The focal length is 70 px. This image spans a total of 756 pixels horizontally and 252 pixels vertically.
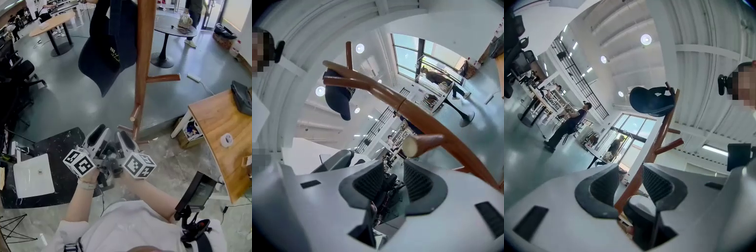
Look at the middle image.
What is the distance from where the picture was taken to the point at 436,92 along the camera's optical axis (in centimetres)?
407.8

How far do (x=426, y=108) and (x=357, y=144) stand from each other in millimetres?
8560

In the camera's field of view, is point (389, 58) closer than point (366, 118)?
Yes

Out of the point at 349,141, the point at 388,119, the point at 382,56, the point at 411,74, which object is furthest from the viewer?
the point at 349,141

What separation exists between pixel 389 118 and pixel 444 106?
4.45 metres

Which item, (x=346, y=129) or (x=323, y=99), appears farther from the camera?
(x=346, y=129)

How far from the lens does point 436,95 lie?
13.721 ft

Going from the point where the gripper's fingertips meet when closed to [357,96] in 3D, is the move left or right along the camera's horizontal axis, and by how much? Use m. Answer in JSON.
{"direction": "left", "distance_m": 1.846}

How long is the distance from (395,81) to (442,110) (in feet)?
16.94

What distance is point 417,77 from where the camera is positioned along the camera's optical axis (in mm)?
4224

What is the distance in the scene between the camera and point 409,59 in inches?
138.41

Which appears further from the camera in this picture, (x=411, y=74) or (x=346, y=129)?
(x=346, y=129)

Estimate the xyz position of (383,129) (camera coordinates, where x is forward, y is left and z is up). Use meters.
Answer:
(6.793, -0.511, -0.339)

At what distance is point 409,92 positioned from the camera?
621.5 cm

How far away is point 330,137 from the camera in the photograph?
7.46 metres

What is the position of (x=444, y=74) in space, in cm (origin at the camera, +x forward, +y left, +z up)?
(222.6, -304.6, 251.8)

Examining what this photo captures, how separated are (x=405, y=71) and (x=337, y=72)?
6703mm

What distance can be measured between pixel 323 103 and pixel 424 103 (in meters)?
8.09

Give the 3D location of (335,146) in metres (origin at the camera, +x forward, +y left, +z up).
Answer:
(8.336, 5.001, -2.386)

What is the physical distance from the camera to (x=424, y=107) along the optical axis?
584.3 centimetres

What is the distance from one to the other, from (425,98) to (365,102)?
5376mm

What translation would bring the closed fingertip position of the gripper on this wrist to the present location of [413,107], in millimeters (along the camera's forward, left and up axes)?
(17, -54, 84)

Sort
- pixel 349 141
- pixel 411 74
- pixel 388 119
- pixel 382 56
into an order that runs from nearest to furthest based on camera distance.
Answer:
1. pixel 382 56
2. pixel 411 74
3. pixel 388 119
4. pixel 349 141

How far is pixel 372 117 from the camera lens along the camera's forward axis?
798.0cm

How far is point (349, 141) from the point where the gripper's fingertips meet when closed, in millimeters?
9375

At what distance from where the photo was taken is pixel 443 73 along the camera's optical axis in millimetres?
2231

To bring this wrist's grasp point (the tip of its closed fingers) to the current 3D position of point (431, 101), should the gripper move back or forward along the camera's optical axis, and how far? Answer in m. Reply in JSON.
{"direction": "forward", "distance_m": 4.474}
